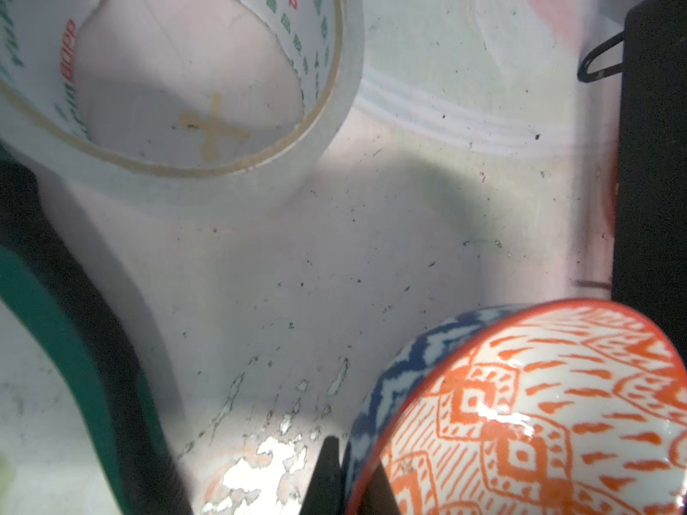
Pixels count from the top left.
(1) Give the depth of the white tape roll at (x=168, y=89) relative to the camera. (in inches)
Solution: Around 4.3 in
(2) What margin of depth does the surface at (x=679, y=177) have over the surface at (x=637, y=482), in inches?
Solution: Around 1.3 in
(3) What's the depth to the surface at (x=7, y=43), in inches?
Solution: Around 2.9 in
